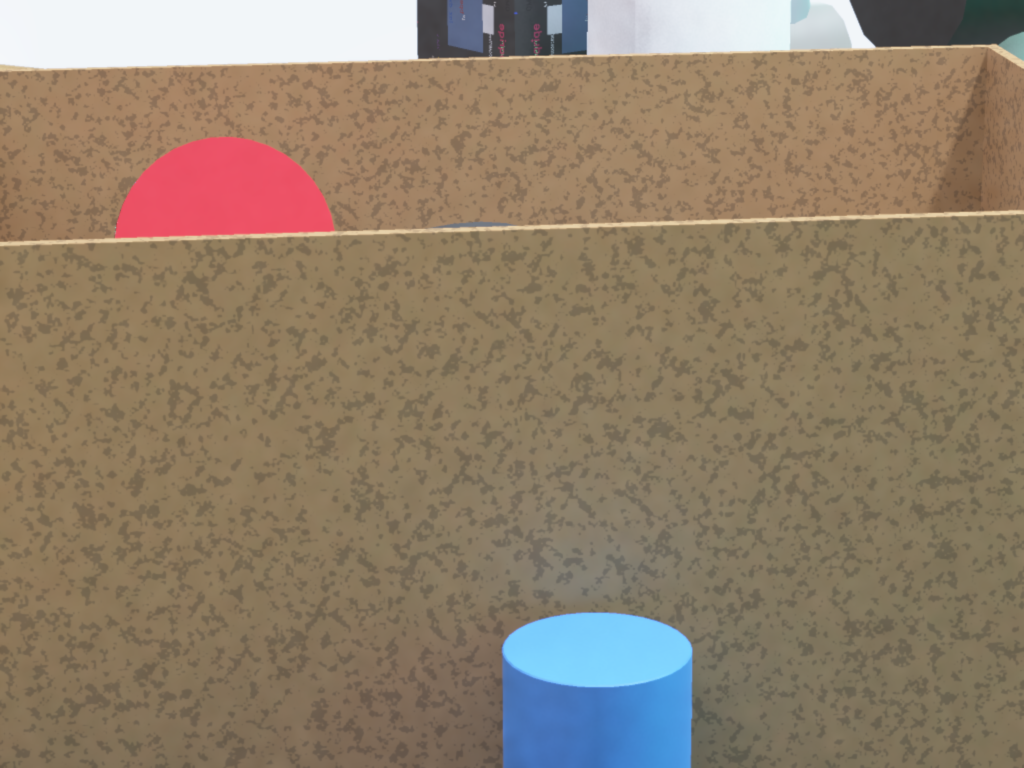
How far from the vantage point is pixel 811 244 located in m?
0.703

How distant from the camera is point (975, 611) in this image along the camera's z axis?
739 millimetres

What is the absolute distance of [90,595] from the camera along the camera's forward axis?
711mm

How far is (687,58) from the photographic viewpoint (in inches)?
37.23

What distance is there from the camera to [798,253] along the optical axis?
703 mm

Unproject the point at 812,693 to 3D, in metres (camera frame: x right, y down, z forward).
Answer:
(0.084, 0.087, 0.741)

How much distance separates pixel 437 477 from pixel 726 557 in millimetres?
83

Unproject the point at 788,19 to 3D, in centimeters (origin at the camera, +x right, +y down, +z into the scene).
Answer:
(10.3, -13.6, 98.5)

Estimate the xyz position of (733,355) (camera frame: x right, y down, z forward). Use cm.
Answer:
(5.9, -0.8, 71.0)

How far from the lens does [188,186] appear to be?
2.393 ft

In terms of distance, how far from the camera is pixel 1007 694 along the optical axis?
747 millimetres

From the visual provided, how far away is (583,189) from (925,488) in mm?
265

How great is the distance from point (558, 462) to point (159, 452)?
107 mm

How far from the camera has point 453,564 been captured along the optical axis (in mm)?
719

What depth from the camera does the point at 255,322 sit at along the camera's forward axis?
2.275 feet

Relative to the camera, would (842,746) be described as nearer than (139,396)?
No

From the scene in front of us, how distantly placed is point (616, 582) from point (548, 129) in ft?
0.875

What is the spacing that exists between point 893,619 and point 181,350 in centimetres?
21.1

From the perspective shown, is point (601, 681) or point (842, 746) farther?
point (842, 746)

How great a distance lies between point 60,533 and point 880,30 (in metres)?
0.604
